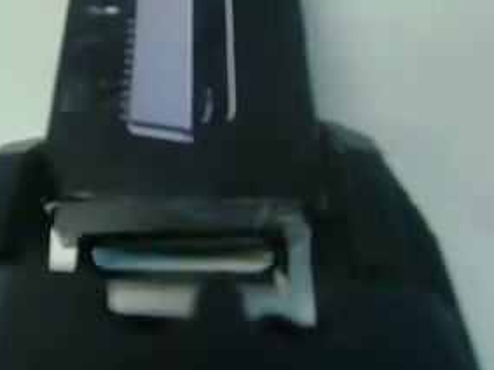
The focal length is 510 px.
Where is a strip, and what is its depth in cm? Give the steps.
Location: (166, 6)
Endpoints: (135, 2), (193, 4)
Span in pixels = sqrt((193 - 135)^2 + (4 - 2)^2) = 58 px
Actual span: about 1.4 cm
Distance from the camera = focal length * actual span / span in pixels = 510 * 1.4 / 58 = 12.3 cm
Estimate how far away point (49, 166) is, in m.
0.102
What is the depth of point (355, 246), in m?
0.076
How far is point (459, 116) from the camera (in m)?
0.152
